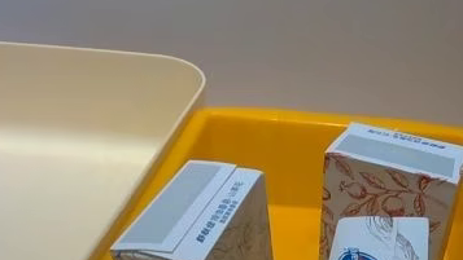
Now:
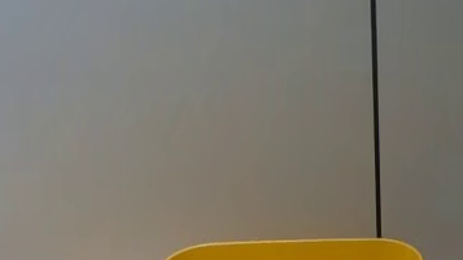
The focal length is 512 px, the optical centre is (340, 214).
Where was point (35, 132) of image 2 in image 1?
out of view
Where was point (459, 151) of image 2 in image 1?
out of view
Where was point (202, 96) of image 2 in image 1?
out of view
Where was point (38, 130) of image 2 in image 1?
out of view
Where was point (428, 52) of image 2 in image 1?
out of view
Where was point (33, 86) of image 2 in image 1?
out of view
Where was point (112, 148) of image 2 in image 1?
out of view
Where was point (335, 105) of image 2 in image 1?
out of view
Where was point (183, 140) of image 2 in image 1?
out of view
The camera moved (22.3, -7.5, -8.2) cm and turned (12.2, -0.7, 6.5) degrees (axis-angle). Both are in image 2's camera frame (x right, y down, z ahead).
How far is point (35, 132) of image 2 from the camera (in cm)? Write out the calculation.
In image 1: out of view, so can't triangulate
Estimated depth: about 44.6 cm
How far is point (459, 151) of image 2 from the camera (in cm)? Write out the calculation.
In image 1: out of view, so can't triangulate
Estimated depth: about 43.6 cm
